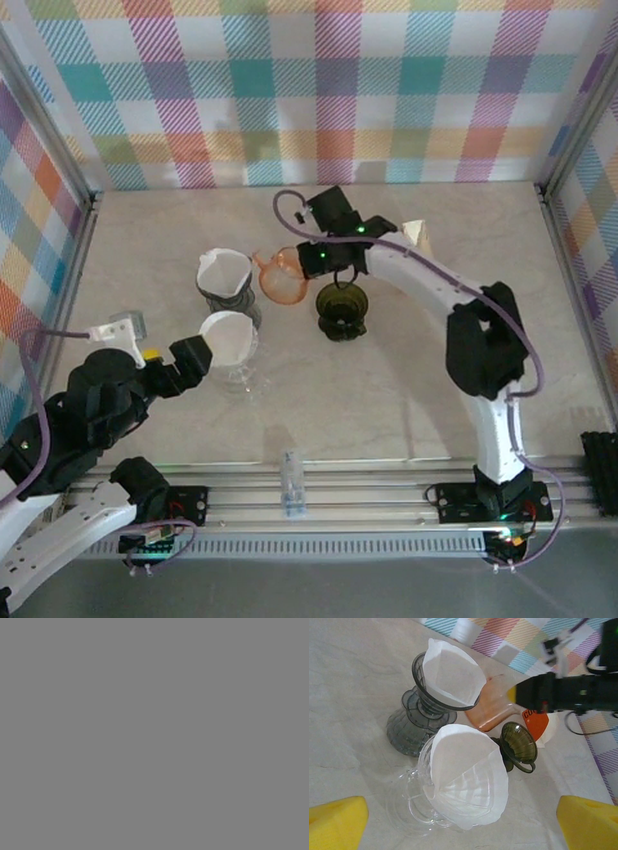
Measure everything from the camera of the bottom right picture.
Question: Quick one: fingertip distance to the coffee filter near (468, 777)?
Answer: about 0.154 m

